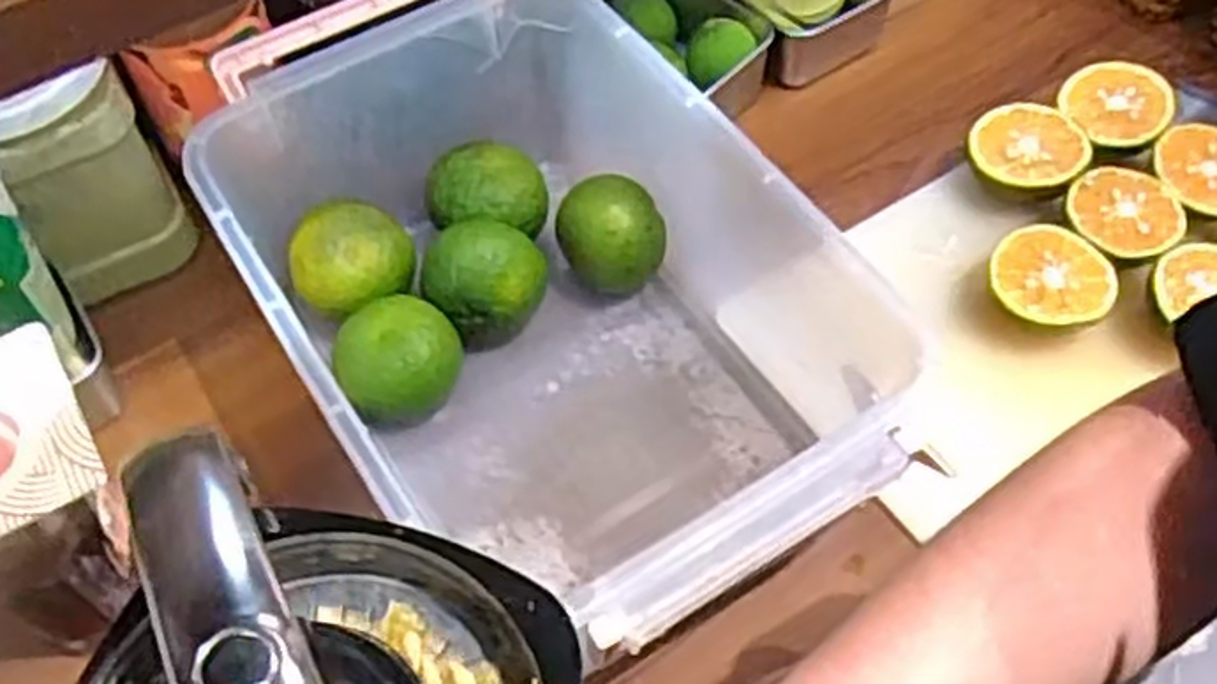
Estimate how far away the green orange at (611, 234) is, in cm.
70.6
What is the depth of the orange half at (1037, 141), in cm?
74.4
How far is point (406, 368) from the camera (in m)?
0.633
